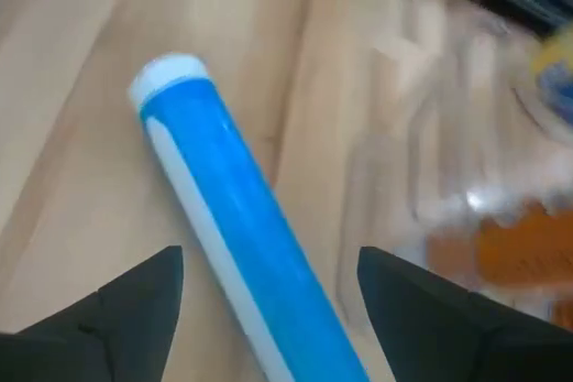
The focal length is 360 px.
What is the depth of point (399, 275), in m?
0.08
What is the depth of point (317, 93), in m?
0.28
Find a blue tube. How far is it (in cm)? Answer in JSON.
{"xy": [305, 353], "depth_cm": 16.5}
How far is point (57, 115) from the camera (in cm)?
20.9
